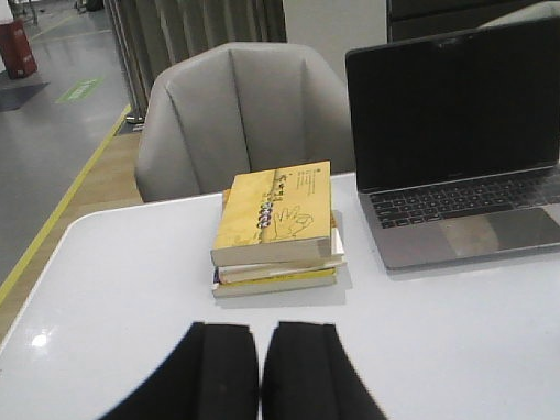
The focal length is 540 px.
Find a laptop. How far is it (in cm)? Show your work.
Position in the image: (456, 110)
Edges: (356, 162), (559, 130)
Span in pixels = √((559 - 356)² + (162 - 130)²) = 206 px
True span ≈ 29.6 cm
Distance = focal length × true span / span in pixels = 540 × 29.6 / 206 = 77.6 cm
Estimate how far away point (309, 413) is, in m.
0.083
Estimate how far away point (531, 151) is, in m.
0.807
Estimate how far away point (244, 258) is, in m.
0.650
